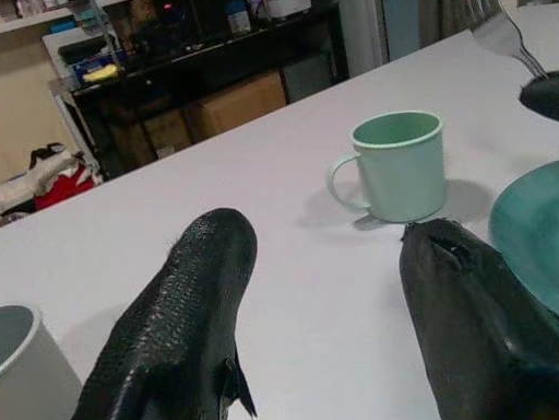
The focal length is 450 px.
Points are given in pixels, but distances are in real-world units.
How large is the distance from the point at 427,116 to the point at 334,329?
0.691 ft

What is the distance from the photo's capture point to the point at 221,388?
7.1 cm

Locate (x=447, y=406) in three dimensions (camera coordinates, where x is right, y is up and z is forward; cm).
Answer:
(2.9, -3.4, 7.8)

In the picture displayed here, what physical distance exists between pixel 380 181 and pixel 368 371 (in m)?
0.166

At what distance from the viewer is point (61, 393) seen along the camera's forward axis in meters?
0.267

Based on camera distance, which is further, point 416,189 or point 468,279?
point 416,189

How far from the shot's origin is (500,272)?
2.75 inches

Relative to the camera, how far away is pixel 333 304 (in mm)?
325

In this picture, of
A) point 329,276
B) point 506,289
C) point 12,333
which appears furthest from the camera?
point 329,276

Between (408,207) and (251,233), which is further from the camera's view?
(408,207)

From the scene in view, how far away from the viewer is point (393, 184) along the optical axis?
374mm

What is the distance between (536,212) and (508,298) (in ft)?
1.044

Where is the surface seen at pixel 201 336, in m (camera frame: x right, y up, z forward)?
(-0.011, -0.018, 0.064)

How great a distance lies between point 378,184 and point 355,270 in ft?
0.260

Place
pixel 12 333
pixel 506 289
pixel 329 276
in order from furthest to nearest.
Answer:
pixel 329 276 → pixel 12 333 → pixel 506 289

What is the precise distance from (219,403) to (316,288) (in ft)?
0.911

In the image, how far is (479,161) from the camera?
447mm

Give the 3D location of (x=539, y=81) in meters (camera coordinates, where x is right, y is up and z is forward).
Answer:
(0.166, 0.082, 0.277)

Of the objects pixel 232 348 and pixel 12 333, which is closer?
pixel 232 348

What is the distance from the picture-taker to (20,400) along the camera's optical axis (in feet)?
0.791

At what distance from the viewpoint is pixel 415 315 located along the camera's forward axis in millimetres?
96

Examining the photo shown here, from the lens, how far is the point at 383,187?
1.245ft
